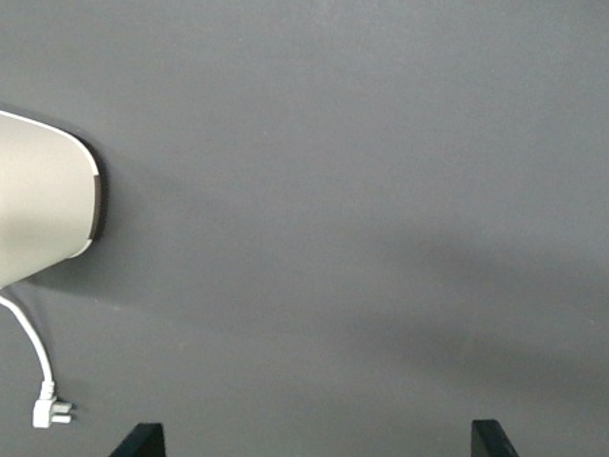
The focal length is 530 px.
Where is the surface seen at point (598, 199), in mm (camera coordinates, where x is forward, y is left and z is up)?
(463, -273, 27)

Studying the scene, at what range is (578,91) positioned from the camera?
44.6 centimetres

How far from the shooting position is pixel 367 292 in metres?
0.534

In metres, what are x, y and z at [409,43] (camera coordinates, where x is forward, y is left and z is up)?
(0.468, -0.094, 0.164)

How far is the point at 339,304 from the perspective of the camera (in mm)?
544

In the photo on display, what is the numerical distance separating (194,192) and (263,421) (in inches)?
10.68

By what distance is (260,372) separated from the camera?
1.917 ft

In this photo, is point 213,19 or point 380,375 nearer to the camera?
point 213,19

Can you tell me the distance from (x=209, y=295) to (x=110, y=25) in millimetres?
281

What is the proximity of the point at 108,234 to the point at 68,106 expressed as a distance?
0.134 meters

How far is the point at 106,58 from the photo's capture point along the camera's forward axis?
0.532 meters

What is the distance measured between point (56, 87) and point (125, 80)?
2.92 inches

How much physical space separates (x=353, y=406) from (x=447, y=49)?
0.379 m

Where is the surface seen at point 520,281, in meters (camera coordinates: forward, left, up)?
(0.497, -0.213, -0.053)

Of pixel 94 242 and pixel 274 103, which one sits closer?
pixel 274 103

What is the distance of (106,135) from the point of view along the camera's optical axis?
1.811 ft

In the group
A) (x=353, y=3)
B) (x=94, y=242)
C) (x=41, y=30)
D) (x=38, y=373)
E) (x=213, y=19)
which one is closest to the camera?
(x=353, y=3)

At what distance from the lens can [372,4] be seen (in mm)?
467

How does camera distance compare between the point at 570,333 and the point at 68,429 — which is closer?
the point at 570,333

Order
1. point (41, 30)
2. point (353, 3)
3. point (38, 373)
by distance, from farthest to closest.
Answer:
point (38, 373), point (41, 30), point (353, 3)

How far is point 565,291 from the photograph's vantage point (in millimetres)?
490

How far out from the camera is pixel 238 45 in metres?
0.501

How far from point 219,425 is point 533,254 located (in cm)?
40.1
